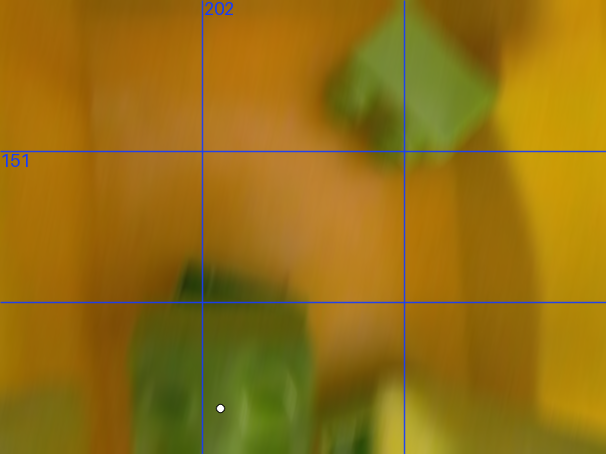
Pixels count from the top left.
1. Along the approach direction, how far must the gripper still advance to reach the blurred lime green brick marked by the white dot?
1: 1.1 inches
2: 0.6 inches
2
